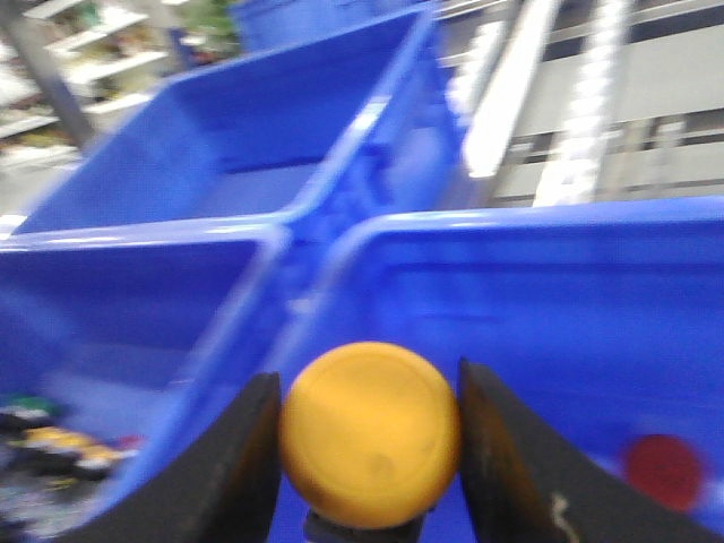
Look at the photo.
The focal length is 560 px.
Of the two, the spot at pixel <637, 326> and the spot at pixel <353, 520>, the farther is the spot at pixel <637, 326>.
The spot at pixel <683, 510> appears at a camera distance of 25.0 cm.
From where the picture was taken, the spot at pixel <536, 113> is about 75.2 cm away.
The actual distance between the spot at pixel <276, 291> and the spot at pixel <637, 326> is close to 21.6 cm.
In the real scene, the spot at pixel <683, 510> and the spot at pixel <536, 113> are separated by 59.6 cm, point to point.
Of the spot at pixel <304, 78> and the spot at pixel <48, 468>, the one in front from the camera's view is the spot at pixel <48, 468>.
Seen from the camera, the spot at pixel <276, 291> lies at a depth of 36.5 cm.
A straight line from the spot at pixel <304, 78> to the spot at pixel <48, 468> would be 49.8 cm long.
